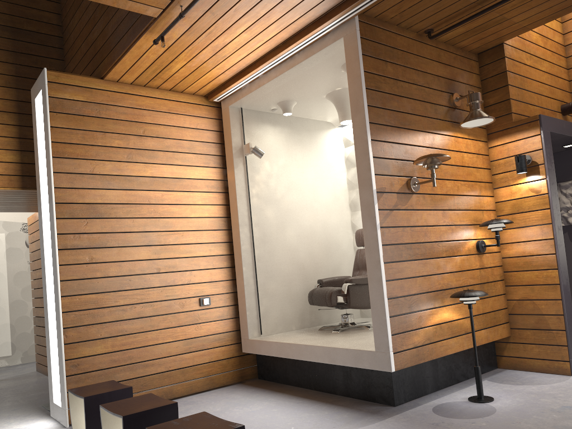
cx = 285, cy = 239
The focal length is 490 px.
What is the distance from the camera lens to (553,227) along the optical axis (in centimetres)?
436

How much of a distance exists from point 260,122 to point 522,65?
106 inches

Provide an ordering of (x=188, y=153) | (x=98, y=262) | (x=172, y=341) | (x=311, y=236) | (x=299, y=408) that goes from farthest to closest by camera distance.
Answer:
1. (x=311, y=236)
2. (x=188, y=153)
3. (x=172, y=341)
4. (x=98, y=262)
5. (x=299, y=408)

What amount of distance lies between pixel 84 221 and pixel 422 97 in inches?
123

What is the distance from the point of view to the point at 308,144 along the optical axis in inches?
232

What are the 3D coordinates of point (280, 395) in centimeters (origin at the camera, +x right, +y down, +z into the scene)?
(-5, 143, 455)

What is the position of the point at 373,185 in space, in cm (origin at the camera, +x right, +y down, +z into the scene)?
(66, -40, 371)

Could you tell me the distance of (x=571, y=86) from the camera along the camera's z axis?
5.49 metres

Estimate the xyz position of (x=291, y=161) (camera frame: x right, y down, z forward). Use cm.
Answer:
(6, -90, 570)

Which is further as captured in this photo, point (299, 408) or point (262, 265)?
point (262, 265)

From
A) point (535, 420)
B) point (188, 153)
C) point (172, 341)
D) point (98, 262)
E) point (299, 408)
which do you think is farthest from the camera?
point (188, 153)

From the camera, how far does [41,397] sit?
5.40m

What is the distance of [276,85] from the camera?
4773 mm

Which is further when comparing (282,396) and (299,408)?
(282,396)

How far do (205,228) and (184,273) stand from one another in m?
0.53

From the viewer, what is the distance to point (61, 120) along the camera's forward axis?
14.3ft

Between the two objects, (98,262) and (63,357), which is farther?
(98,262)

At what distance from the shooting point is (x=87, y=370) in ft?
14.0

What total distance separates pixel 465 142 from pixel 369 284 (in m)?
1.79

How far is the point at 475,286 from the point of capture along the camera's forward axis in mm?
4406

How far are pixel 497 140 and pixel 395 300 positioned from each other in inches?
82.8

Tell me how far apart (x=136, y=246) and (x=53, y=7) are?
3.06 m

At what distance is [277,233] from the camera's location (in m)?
5.46
